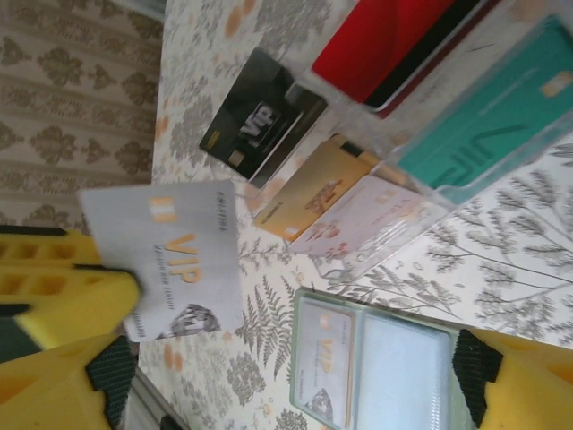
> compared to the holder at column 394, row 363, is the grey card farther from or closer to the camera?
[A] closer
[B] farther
[A] closer
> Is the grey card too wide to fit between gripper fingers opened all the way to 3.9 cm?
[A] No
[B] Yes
[B] Yes
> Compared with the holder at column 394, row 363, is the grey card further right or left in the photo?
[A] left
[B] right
[A] left
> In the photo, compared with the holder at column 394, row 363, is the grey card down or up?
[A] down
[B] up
[B] up
